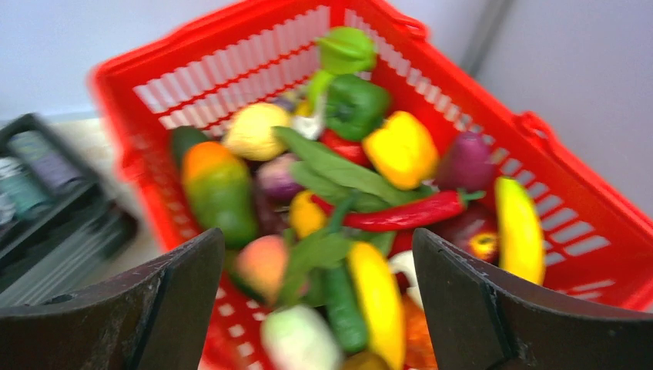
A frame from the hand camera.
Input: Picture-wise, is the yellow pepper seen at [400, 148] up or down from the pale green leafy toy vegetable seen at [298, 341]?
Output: Up
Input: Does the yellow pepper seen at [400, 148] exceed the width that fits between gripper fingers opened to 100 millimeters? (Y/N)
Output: N
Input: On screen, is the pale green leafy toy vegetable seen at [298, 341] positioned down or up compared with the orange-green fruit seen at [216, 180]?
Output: Down
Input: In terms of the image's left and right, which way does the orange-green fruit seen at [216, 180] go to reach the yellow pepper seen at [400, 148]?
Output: Right
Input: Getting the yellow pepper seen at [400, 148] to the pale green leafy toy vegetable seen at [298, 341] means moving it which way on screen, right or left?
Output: Left
